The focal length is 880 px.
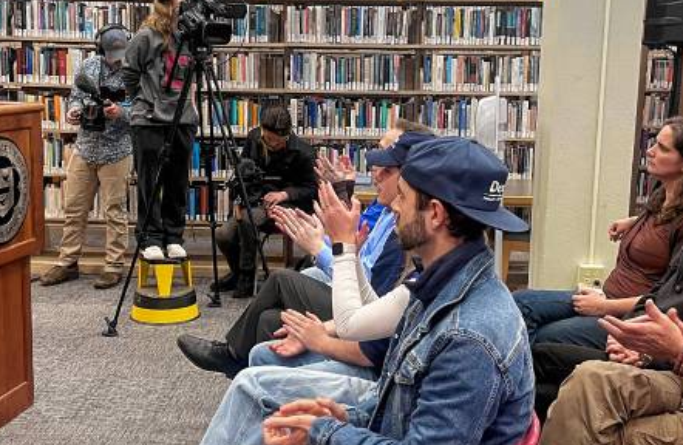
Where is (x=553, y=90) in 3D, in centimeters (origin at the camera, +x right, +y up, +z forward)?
(107, 67, 447)

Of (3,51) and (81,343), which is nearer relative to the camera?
(81,343)

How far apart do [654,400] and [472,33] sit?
13.7 feet

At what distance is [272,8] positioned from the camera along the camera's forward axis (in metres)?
6.05

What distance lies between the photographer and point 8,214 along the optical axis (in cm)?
318

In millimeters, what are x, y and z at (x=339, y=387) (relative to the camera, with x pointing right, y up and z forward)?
(-7, -453, 2410)

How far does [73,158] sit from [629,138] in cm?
337

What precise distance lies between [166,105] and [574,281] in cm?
245

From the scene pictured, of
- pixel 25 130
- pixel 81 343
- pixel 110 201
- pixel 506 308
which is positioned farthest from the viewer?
pixel 110 201

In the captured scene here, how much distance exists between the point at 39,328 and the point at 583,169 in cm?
296

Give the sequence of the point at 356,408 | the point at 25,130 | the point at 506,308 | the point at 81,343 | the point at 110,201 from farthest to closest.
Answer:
the point at 110,201
the point at 81,343
the point at 25,130
the point at 356,408
the point at 506,308

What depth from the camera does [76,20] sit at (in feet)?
19.7

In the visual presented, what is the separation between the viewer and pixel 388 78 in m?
6.11

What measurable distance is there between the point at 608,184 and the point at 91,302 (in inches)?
117

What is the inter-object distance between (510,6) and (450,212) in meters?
4.73

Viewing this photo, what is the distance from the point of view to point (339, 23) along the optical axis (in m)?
6.04

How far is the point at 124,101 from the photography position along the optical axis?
538cm

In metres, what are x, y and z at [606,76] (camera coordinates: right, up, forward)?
(1.31, 0.72, 4.39)

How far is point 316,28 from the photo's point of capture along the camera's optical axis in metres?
6.06

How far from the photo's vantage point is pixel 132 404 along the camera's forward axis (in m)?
3.63

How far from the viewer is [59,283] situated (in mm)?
5532

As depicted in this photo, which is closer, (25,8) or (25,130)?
(25,130)

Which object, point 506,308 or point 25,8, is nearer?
point 506,308
